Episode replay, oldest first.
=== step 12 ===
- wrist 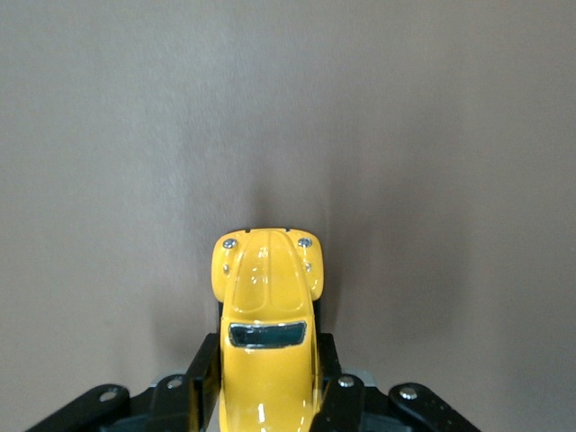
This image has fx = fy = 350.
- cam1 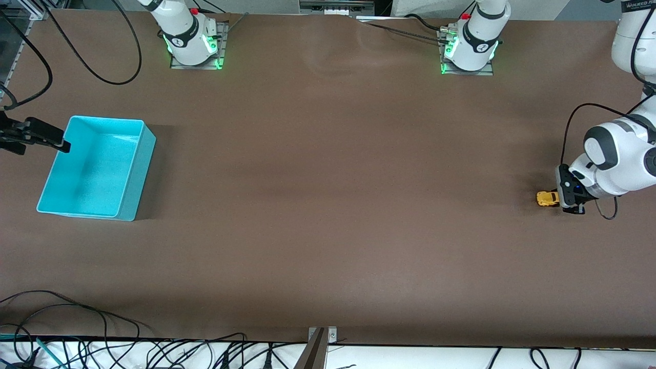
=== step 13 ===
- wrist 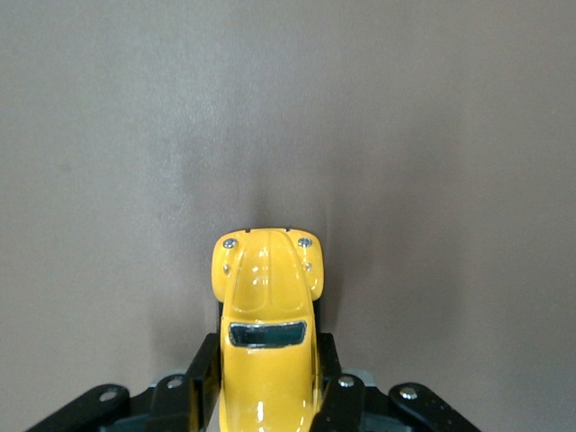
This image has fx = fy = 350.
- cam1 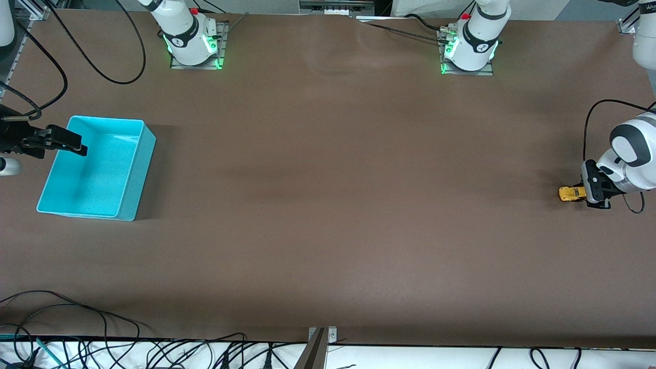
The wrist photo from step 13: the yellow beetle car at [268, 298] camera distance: 13.7 centimeters
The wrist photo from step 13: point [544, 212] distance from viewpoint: 16.5 centimeters
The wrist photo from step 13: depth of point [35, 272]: 15.4 centimeters
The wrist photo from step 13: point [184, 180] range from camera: 15.4 centimeters
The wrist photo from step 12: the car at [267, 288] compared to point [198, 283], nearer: the car at [267, 288]
